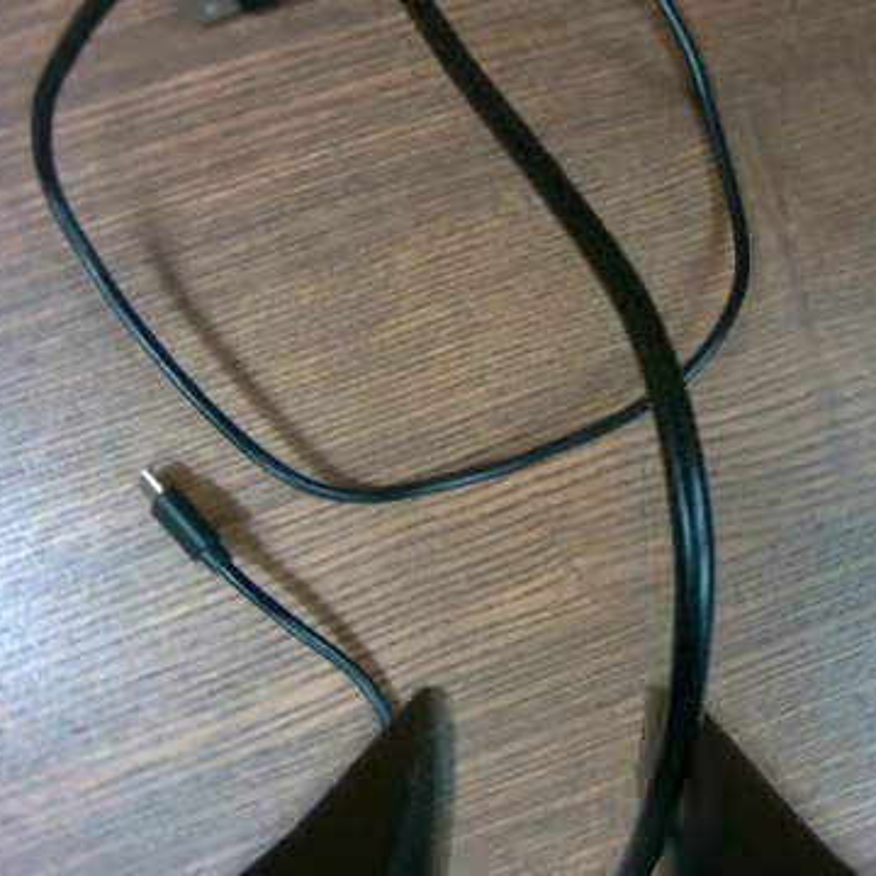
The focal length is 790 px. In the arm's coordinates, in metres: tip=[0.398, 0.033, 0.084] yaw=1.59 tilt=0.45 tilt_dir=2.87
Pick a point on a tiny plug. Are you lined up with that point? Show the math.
Tiny plug: pixel (188, 526)
Where the gripper would land: (504, 583)
Offset right in the picture ~ -0.072 m
Offset up in the picture ~ 0.014 m
Picture right, in the arm's axes = (cos(yaw), sin(yaw)) = (cos(1.59), sin(1.59)) = (-0.019, 1.000)
Picture up, in the arm's axes = (-sin(yaw), cos(yaw)) = (-1.000, -0.019)
Move = offset right * picture right + offset up * picture up = -0.072 * (-0.019, 1.000) + 0.014 * (-1.000, -0.019) = (-0.013, -0.072) m
Goal = tip + move = (0.398, 0.033) + (-0.013, -0.072) = (0.385, -0.039) m
Length of the move = sqrt((-0.013)**2 + (-0.072)**2) = 0.073 m
Lined up (within 0.02 m)? 0.073 >= 0.02, so no
